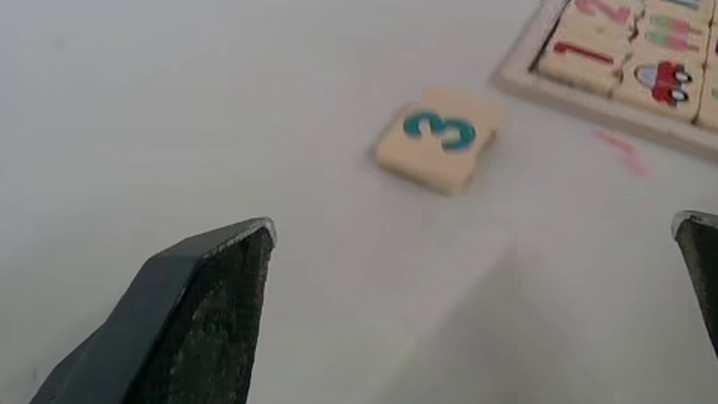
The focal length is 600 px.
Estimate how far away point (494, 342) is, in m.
0.128
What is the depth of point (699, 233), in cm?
9.5
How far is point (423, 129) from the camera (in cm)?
17.1
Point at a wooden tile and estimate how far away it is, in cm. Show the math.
Location: (437, 142)
Edge pixels: (398, 116), (477, 155)
Apparent size = √((477 - 398)² + (155 - 116)²) = 88 px
Physical size ≈ 2.7 cm
Depth = focal length × physical size / apparent size = 600 × 2.7 / 88 = 18.4 cm
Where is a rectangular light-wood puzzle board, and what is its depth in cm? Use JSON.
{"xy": [691, 37], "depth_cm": 22.6}
